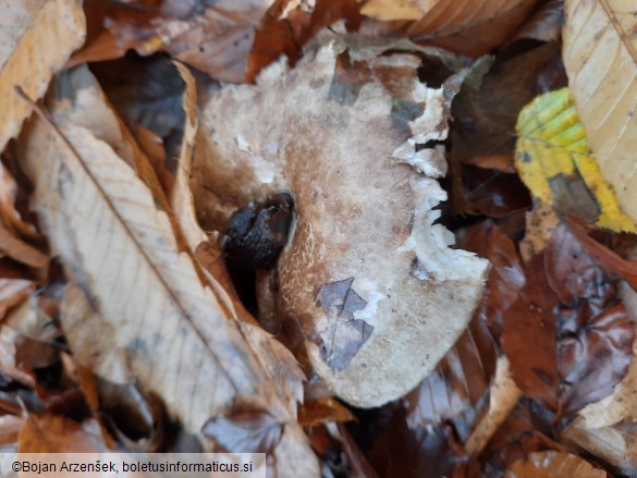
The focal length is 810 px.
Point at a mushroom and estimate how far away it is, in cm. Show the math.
Position in the image: (348, 210)
Edge pixels: (283, 63), (411, 387)
Size in the image = sqrt((411 - 283)^2 + (387 - 63)^2) = 348 px
Real size ≈ 10.6 cm
Distance from the camera = focal length * real size / size in the image = 810 * 10.6 / 348 = 24.7 cm
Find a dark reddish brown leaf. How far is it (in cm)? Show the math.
Position in the image: (567, 329)
Edge pixels: (561, 224), (572, 409)
Size in the image = sqrt((572 - 561)^2 + (409 - 224)^2) = 185 px
Real size ≈ 6.0 cm
Distance from the camera = focal length * real size / size in the image = 810 * 6.0 / 185 = 26.3 cm
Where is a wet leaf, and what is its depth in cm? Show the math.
Position in the image: (157, 296)
Edge pixels: (33, 123), (310, 473)
Size in the image = sqrt((310 - 33)^2 + (473 - 123)^2) = 446 px
Real size ≈ 15.9 cm
Distance from the camera = focal length * real size / size in the image = 810 * 15.9 / 446 = 28.9 cm
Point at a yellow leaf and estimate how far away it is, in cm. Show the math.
Position in the image: (564, 162)
Edge pixels: (528, 105), (613, 230)
Size in the image = sqrt((613 - 528)^2 + (230 - 105)^2) = 151 px
Real size ≈ 4.8 cm
Distance from the camera = focal length * real size / size in the image = 810 * 4.8 / 151 = 25.7 cm
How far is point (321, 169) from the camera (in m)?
0.249
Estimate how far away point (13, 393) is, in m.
0.297
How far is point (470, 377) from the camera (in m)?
0.272
